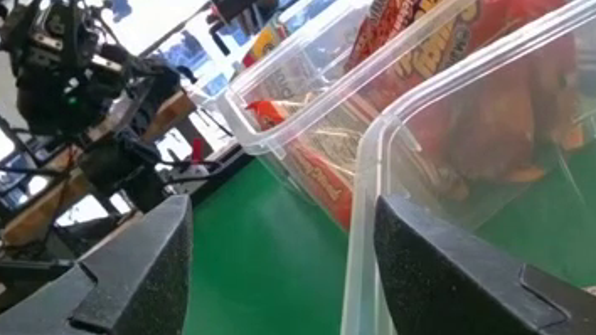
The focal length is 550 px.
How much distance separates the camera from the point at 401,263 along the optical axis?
0.10 metres

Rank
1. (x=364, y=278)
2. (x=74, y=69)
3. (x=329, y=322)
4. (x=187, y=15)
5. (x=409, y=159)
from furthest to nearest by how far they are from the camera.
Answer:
(x=187, y=15) → (x=74, y=69) → (x=329, y=322) → (x=409, y=159) → (x=364, y=278)

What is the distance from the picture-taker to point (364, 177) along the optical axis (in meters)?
0.23

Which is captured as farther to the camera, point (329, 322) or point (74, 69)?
point (74, 69)

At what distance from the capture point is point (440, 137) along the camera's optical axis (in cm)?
29.4

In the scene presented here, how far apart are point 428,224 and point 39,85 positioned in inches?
25.10

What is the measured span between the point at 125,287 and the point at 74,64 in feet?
1.96

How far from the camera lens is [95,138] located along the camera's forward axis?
71.1 cm

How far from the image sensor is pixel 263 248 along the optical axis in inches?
19.54

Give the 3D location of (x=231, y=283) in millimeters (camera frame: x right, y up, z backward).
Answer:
(-59, -101, -482)

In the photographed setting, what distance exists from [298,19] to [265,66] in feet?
0.46

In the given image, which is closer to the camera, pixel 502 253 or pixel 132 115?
pixel 502 253

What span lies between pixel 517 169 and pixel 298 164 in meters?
0.14

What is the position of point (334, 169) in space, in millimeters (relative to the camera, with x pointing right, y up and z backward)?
(24, -1, -380)

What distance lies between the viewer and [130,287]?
0.223ft

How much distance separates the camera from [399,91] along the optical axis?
39.9 centimetres

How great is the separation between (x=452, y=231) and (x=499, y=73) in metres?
0.22

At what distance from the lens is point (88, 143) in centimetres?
70.1

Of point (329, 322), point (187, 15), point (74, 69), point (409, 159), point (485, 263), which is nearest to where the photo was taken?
point (485, 263)

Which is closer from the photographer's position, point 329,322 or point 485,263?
point 485,263

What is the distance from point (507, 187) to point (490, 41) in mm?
125

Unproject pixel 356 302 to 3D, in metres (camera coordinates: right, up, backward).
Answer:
(0.016, -0.039, -0.163)

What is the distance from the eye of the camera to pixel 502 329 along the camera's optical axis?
0.07m
